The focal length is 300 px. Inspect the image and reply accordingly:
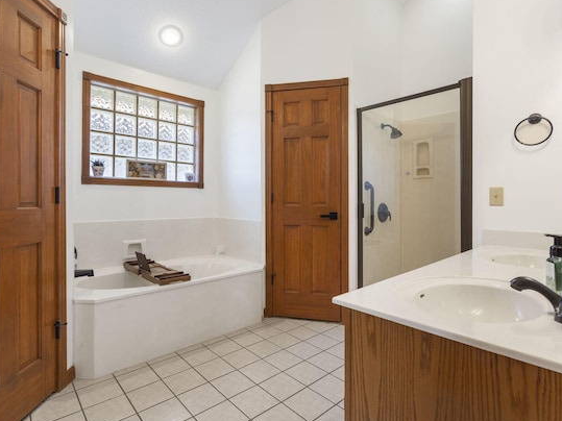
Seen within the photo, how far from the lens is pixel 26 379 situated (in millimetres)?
1459

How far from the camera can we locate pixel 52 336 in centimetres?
163

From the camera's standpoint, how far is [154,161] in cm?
310

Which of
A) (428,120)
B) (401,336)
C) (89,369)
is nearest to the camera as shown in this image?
(401,336)

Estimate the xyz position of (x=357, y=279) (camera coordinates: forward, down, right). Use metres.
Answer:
(2.68, 0.61, 0.67)

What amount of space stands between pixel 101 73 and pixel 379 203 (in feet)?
9.26

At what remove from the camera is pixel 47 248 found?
1590mm

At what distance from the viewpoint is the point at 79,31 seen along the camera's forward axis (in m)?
2.44

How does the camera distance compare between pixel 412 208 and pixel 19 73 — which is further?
pixel 412 208

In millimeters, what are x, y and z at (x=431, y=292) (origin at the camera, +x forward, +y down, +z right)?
(1021, 274, 502)

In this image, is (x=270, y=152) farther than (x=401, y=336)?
Yes

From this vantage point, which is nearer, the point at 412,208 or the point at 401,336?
the point at 401,336

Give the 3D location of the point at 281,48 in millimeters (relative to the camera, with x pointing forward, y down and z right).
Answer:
(2785, -1527, -4)

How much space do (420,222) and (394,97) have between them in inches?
51.6

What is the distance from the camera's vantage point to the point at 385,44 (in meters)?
2.95

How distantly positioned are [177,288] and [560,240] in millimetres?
2120

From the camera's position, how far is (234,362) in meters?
2.04

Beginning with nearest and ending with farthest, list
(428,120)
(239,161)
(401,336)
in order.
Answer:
(401,336) < (428,120) < (239,161)

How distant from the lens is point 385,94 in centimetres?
295

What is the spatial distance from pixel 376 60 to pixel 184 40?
6.12 ft

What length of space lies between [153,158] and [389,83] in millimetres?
2538

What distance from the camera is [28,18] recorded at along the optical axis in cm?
144

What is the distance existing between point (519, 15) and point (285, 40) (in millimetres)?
1751
